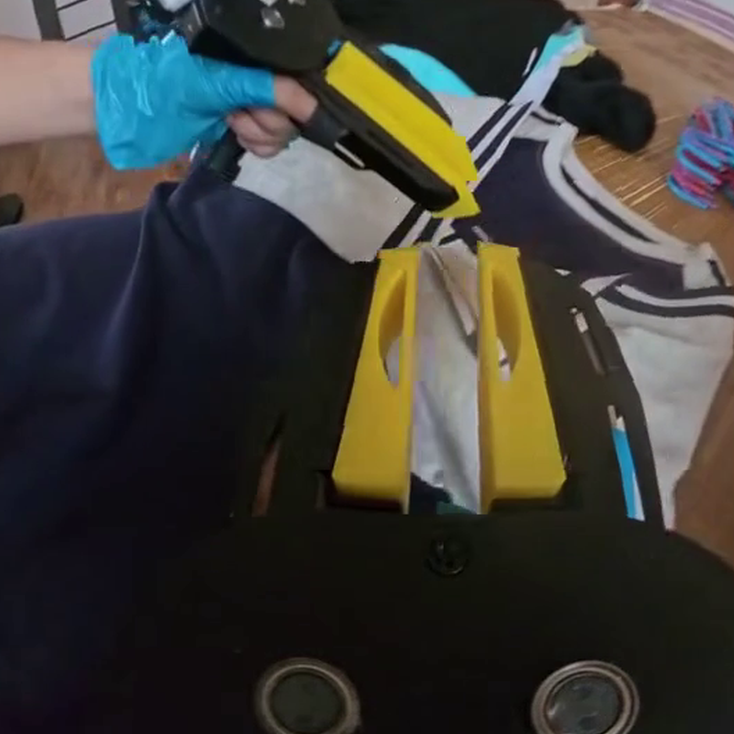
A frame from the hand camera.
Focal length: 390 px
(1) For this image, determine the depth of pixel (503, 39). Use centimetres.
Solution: 53.7 cm.
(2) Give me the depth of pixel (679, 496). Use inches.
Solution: The camera is 12.2 in from pixel (679, 496).
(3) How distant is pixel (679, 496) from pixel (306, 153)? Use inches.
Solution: Straight line: 23.9 in.
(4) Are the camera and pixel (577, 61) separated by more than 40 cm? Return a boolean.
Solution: true
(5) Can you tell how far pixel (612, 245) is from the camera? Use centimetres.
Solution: It's roughly 43.9 cm from the lens.
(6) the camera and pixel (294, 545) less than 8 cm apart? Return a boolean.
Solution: true
